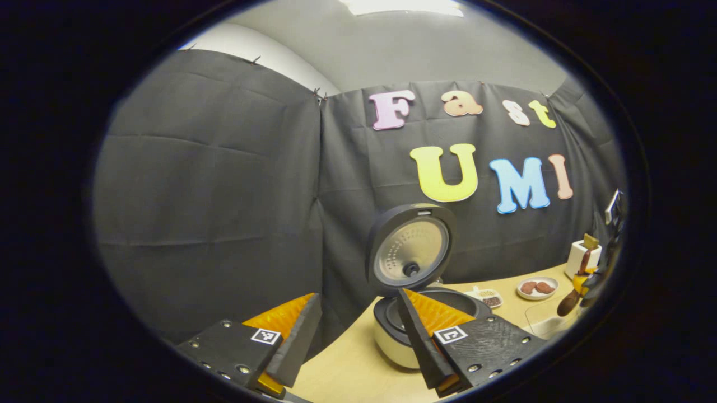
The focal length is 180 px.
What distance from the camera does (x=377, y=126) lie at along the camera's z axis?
1.018 metres

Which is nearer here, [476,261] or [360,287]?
[476,261]

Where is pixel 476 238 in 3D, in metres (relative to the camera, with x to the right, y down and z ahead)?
(0.584, 0.202, 0.732)

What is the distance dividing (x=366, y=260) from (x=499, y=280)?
727 mm

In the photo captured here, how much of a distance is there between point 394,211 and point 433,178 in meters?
0.552

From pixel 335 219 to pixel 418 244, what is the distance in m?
0.619

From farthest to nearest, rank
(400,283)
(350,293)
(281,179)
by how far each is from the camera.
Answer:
(350,293), (281,179), (400,283)

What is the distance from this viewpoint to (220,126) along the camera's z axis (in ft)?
1.733

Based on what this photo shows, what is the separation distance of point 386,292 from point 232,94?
1.126 m

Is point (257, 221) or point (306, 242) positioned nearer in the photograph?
point (257, 221)

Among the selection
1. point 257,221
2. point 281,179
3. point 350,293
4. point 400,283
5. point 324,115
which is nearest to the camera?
point 400,283

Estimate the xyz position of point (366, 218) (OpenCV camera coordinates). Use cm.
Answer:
(4.3, 9.6, 92.7)

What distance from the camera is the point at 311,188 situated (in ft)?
3.283

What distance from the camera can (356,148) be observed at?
1.031 meters

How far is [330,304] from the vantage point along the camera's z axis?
0.958 m

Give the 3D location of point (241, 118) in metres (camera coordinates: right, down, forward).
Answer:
(-0.551, -0.445, 0.622)

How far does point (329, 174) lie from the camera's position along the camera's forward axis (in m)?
1.050

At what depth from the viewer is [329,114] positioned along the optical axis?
115.6 centimetres

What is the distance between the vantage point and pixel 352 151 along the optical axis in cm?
103.5

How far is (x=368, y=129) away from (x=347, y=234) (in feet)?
2.397

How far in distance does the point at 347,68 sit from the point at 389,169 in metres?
2.457

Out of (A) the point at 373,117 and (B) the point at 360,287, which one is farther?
(A) the point at 373,117

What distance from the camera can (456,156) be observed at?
817mm
